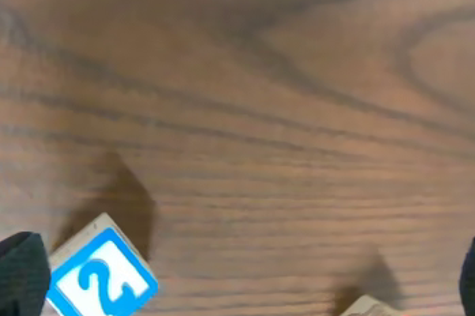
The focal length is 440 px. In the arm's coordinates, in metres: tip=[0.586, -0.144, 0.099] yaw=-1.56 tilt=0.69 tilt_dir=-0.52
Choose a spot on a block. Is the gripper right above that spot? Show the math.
Block: at (104, 282)
Spot straight below the gripper: (157, 205)
Error right in the picture ≈ -0.023 m
Error up in the picture ≈ -0.022 m
Picture right, in the arm's axes = (cos(yaw), sin(yaw)) = (cos(-1.56), sin(-1.56)) = (0.011, -1.000)
Picture up, in the arm's axes = (-sin(yaw), cos(yaw)) = (1.000, 0.011)
Move = error right × picture right + error up × picture up = -0.023 × (0.011, -1.000) + (-0.022) × (1.000, 0.011) = (-0.022, 0.023) m
Goal = tip + move = (0.586, -0.144) + (-0.022, 0.023) = (0.564, -0.121) m
Length of the move = √((-0.022)² + 0.023²) = 0.032 m
Lined up (within 0.02 m)? 0.032 ≥ 0.02, so no
